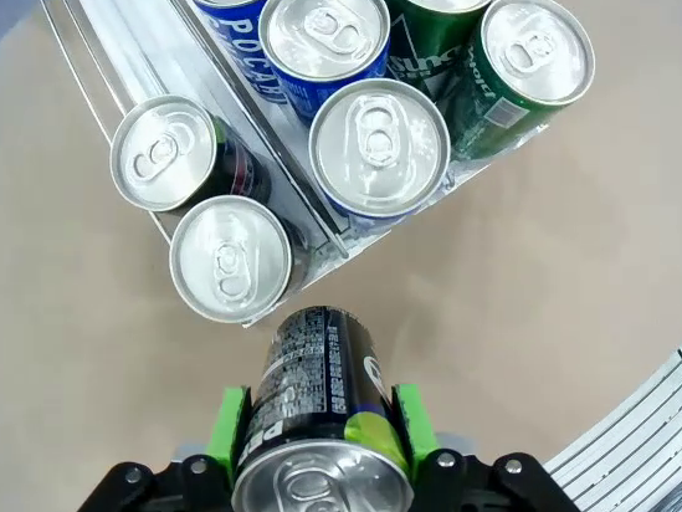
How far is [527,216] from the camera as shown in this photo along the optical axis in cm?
30.0

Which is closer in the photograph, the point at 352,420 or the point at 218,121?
the point at 352,420

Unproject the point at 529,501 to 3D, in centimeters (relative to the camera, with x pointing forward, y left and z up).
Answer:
(8.6, -4.4, -5.6)

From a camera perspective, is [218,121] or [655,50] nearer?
[218,121]

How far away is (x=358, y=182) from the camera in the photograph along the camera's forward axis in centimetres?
16.0

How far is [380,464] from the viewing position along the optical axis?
3.94 inches

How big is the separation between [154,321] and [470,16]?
284 millimetres

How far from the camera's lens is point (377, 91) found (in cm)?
15.9

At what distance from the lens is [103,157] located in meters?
0.31

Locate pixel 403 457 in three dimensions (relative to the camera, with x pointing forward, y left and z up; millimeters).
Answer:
(109, -17, -53)

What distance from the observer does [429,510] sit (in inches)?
3.32

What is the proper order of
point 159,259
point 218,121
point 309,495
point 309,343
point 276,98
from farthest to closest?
point 159,259
point 276,98
point 218,121
point 309,343
point 309,495

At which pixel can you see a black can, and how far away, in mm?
(319, 444), 99 mm

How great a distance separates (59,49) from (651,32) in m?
0.52

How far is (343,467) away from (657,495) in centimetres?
59.6

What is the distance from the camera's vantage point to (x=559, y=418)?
30.0 centimetres

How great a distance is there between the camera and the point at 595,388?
299 millimetres

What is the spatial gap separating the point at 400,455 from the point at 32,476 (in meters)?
0.41
